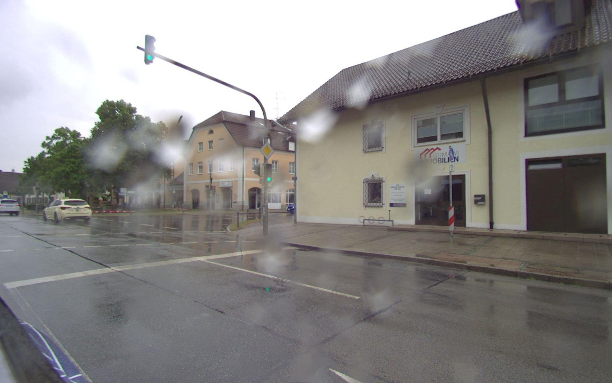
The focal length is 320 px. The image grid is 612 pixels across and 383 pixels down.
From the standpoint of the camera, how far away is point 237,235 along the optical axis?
14500mm

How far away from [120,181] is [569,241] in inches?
1633

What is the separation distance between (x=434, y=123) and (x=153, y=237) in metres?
13.1

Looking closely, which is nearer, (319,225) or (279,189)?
(319,225)

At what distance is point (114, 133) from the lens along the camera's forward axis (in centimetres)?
3893

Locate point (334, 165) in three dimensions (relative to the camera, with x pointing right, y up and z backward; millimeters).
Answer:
(1845, 1336, -17645)

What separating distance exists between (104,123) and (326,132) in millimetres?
32138

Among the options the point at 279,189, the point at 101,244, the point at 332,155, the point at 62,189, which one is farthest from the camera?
the point at 62,189

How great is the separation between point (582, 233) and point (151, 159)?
42.1 meters

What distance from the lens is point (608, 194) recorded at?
1021cm

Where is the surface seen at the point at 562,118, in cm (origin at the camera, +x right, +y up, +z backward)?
(914, 243, -1113)

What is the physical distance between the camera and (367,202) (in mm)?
16251

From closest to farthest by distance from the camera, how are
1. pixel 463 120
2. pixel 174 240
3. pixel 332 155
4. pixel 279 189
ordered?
pixel 463 120 < pixel 332 155 < pixel 174 240 < pixel 279 189

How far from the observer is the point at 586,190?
1056 cm

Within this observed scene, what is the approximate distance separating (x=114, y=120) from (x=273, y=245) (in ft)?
122

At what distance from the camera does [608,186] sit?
10.2 m

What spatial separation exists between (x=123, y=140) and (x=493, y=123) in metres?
43.7

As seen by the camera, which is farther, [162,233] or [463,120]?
[162,233]

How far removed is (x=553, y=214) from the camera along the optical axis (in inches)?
439

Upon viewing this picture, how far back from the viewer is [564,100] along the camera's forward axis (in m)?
11.0

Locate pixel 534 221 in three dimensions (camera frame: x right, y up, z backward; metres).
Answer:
(8.44, -1.11, -11.51)

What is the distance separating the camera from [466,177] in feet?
43.0

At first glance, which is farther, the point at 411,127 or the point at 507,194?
the point at 411,127
